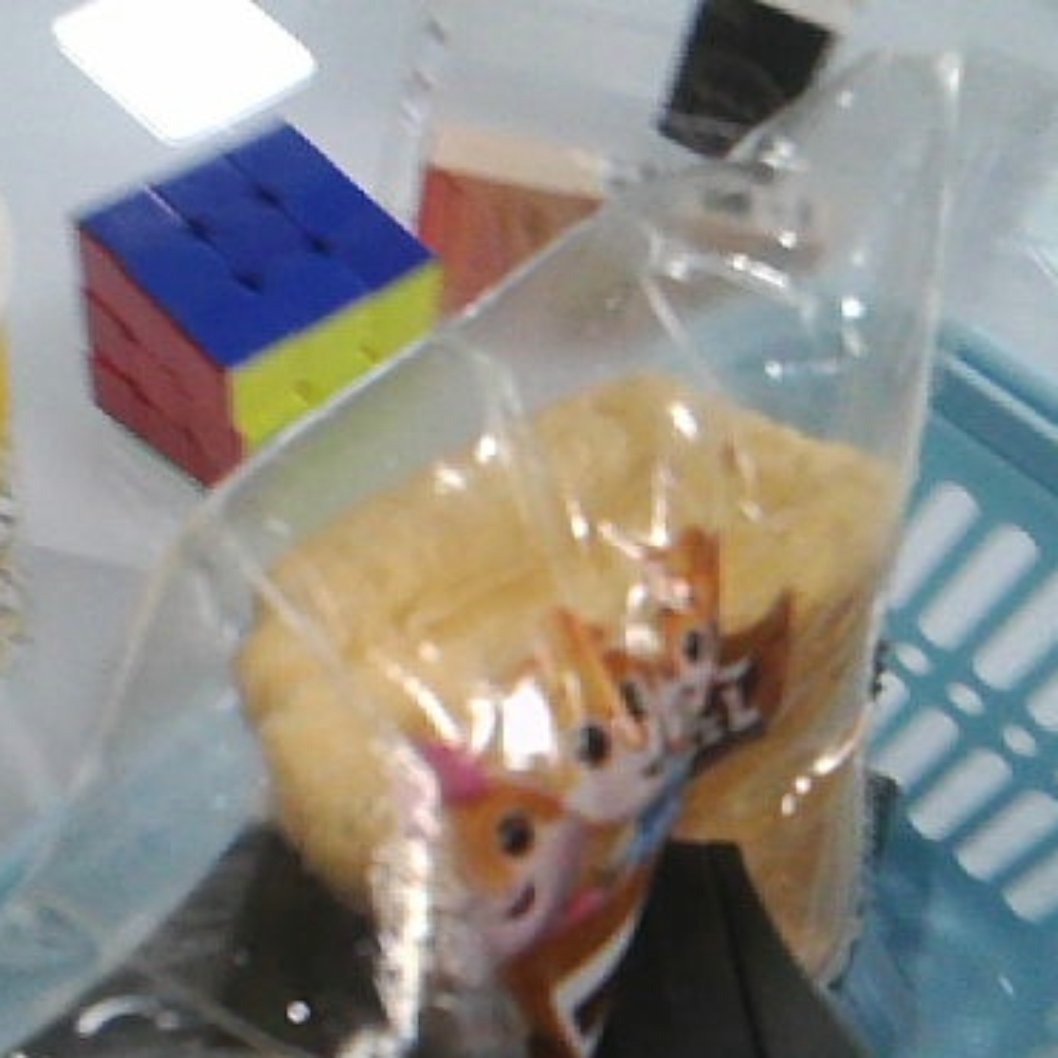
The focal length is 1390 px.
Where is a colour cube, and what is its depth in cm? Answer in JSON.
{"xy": [251, 282], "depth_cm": 46.1}
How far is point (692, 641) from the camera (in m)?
0.109
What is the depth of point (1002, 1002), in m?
0.447
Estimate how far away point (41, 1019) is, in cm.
8.5
